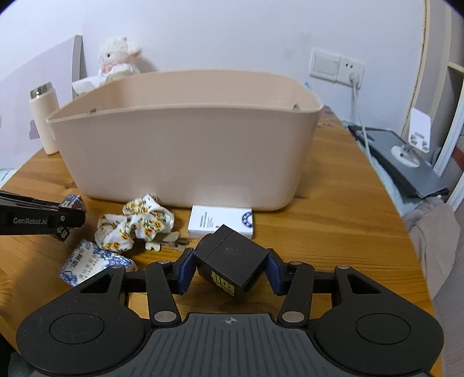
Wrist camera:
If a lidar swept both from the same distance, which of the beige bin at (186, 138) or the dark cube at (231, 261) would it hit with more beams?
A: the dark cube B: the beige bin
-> B
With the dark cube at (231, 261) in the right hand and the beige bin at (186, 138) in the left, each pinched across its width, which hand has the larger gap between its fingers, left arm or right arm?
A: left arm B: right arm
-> A
